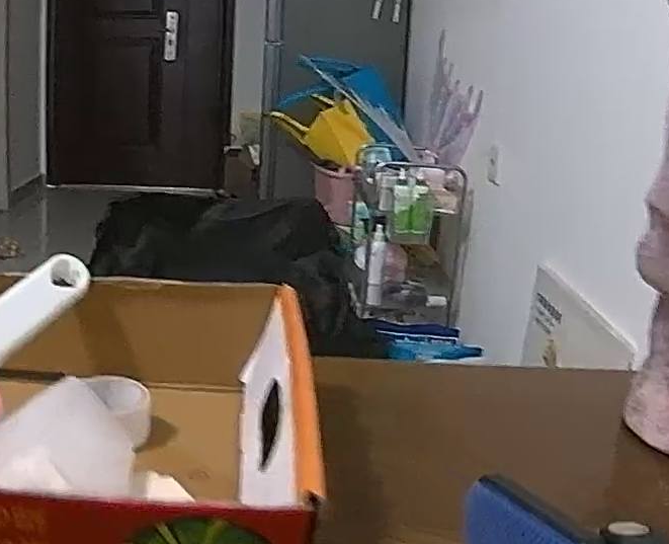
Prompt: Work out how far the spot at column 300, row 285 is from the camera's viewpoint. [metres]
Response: 1.48 metres.

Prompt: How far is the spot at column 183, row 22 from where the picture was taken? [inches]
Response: 174 inches.

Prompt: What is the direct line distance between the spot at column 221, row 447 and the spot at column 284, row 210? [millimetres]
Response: 1128 millimetres.

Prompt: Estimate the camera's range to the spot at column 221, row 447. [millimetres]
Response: 395 millimetres.

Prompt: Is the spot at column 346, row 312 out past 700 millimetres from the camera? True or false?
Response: True.

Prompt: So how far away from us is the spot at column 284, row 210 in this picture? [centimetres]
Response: 150 centimetres.

